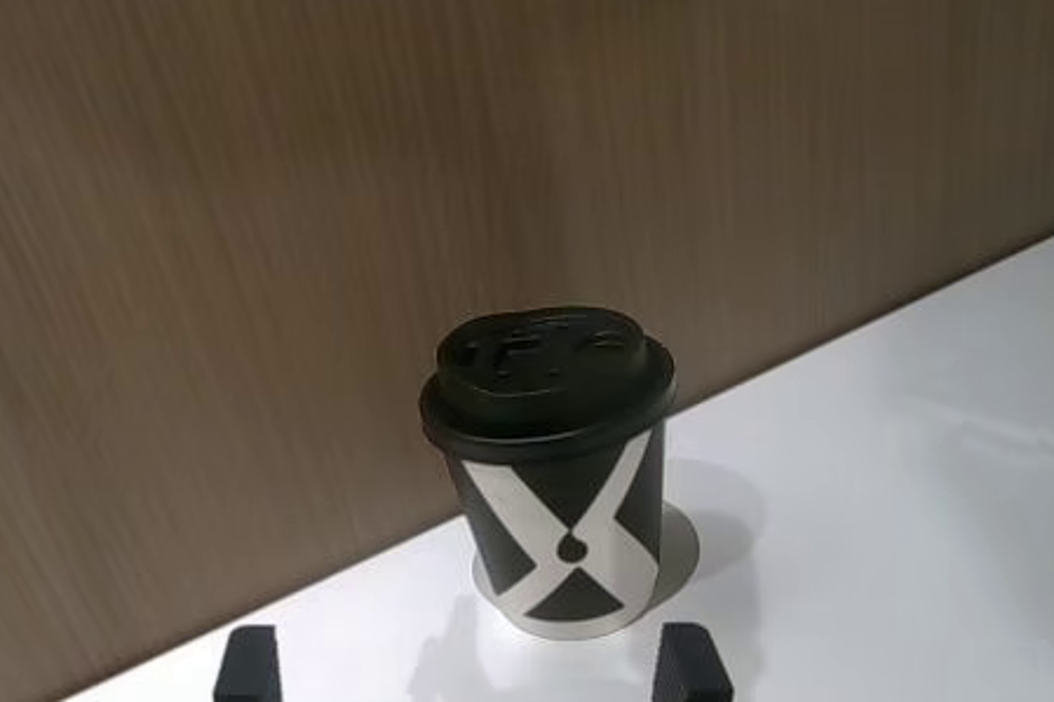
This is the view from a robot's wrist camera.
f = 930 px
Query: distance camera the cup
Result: 293 mm
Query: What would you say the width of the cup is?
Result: 71 mm
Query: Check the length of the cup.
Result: 121 mm
